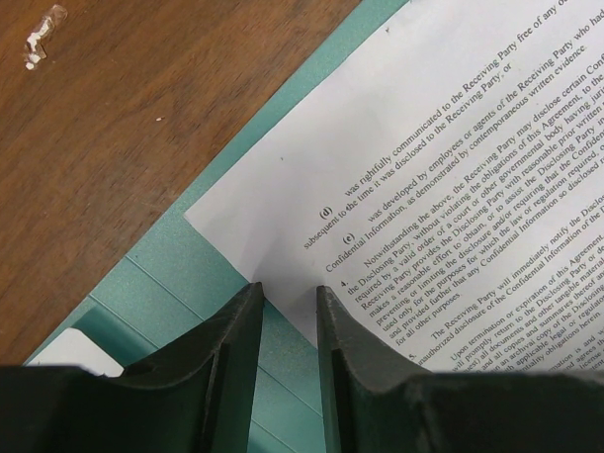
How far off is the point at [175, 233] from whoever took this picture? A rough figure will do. 14 cm
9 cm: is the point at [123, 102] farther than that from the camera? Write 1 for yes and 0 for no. 1
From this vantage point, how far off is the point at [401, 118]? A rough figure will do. 14 cm
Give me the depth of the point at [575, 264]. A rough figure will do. 15 cm
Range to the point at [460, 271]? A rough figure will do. 15 cm
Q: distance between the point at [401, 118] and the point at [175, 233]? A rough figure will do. 9 cm
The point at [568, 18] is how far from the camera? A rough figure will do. 13 cm
